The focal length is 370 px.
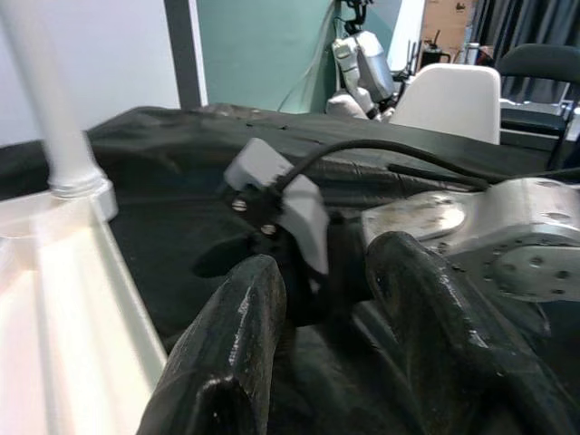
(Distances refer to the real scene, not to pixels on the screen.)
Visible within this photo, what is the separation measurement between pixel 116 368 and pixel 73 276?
0.106 metres

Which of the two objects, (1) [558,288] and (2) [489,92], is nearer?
(1) [558,288]

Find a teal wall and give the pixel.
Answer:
[263,49]

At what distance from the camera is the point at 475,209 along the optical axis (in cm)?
20.4

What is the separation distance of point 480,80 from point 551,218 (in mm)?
807

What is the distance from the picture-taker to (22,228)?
32.2 cm

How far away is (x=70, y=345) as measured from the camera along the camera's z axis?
22.3 cm

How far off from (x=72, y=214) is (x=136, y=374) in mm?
197

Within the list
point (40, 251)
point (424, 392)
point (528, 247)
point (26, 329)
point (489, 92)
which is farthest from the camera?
point (489, 92)

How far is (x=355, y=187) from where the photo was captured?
0.406 m

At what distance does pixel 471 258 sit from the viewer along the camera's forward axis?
0.633 ft

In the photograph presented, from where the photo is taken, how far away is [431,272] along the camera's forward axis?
74 mm

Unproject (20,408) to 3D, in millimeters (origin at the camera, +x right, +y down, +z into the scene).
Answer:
(-139, 98, 186)

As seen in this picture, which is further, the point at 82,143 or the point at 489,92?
the point at 489,92

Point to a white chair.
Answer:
(447,96)

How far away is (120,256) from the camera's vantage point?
1.016ft

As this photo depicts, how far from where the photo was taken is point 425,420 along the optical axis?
0.229 ft

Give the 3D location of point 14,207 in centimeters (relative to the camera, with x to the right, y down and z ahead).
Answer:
(-25.1, -0.7, 32.8)

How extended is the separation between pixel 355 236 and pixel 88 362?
0.564 ft
